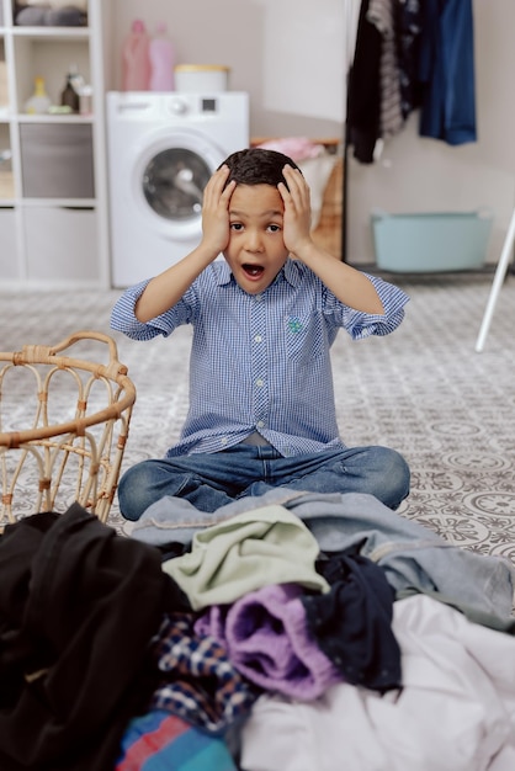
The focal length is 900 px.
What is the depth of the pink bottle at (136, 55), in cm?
394.9
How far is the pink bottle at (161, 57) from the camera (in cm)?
392.8
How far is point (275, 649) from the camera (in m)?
0.798
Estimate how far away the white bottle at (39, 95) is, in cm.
390.4
